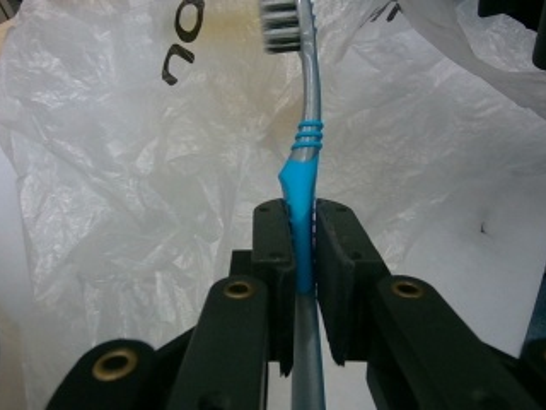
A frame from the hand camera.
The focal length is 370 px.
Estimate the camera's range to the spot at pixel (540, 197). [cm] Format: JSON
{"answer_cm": 30}
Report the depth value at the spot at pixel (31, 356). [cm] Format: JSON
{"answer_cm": 20}
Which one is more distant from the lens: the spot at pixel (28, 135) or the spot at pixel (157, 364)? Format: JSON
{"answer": "spot at pixel (28, 135)"}
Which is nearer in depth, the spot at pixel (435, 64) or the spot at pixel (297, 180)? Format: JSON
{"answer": "spot at pixel (297, 180)"}
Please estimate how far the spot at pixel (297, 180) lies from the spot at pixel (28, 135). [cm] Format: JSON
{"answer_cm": 21}
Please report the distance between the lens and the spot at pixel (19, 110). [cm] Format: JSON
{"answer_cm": 23}
